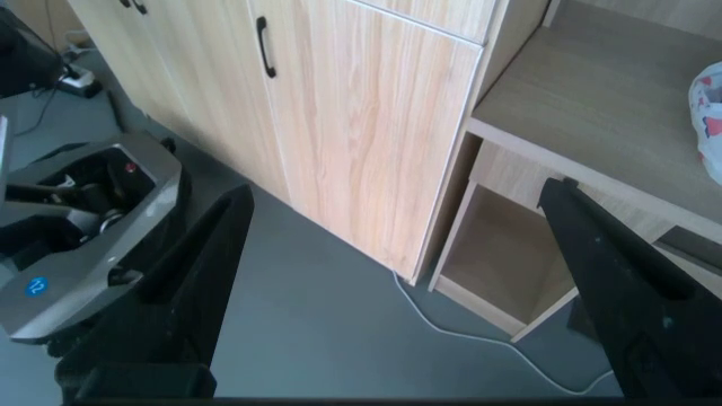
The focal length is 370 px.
Query: Identify the one closer to the camera: the spot at [306, 306] or the spot at [675, 54]. Format: JSON
Result: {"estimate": "spot at [675, 54]"}
Query: Identify the one closer to the camera: the spot at [265, 229] or the spot at [367, 369]. Format: JSON
Result: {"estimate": "spot at [367, 369]"}
Query: Estimate how far from the lens the spot at [170, 87] is. In metres, please. Format: JSON
Result: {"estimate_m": 1.064}
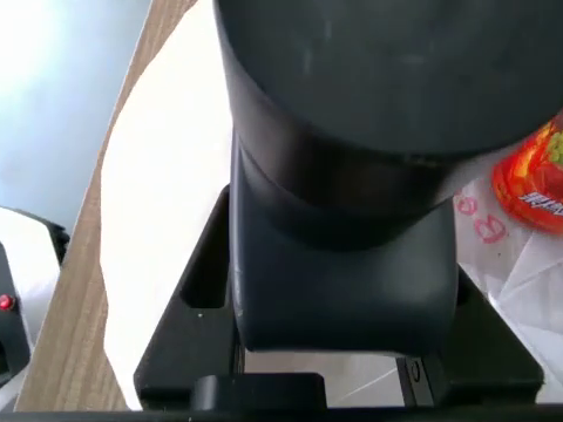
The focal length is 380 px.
Query: Identify the one closer to the camera: the spot at [557, 195] or the spot at [53, 135]. Format: JSON
Result: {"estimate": "spot at [557, 195]"}
Query: Identify the one closer to the camera: the spot at [165, 192] or the spot at [58, 157]. Format: JSON
Result: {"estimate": "spot at [165, 192]"}
Query: Estimate how far from the lens the spot at [69, 151] is. In metres, please. Format: JSON
Result: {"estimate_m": 1.075}
